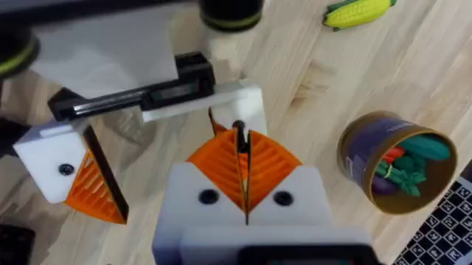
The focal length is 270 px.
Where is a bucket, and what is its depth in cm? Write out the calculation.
Location: (374, 133)
Edges: (363, 190), (426, 127)
Size in the image = √((426 − 363)² + (190 − 127)²) = 89 px
True size ≈ 11.8 cm
Distance = focal length × true size / size in the image = 270 × 11.8 / 89 = 35.8 cm
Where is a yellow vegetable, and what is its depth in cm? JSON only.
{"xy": [351, 13], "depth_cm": 35.0}
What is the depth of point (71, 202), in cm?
20.8
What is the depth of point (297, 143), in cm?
44.0
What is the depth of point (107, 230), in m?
0.432
